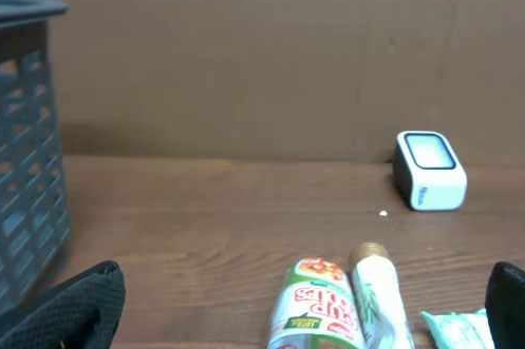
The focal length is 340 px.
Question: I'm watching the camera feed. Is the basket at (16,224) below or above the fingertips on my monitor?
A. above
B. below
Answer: A

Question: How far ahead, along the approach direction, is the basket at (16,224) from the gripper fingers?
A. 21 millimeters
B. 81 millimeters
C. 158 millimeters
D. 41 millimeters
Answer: C

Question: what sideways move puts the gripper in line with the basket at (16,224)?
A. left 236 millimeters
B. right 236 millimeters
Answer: A

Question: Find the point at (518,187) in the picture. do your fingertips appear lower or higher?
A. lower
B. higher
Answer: A

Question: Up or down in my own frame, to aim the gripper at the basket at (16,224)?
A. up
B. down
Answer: B

